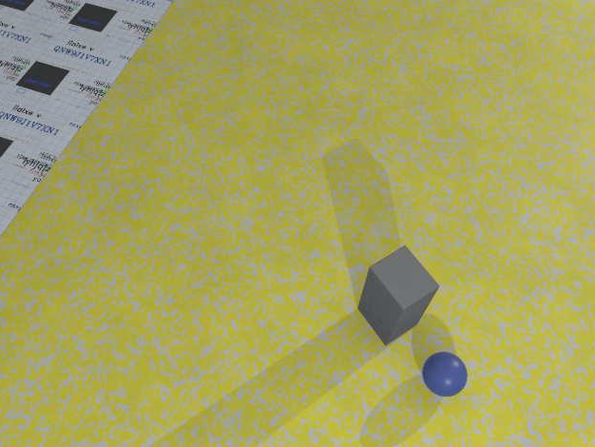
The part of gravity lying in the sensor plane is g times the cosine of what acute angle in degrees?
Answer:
60
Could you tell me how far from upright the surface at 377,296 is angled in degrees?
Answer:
0
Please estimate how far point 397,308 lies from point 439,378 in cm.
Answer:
8.1
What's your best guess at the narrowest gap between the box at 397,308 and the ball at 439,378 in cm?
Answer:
3.3
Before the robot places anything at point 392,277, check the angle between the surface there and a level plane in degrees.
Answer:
0
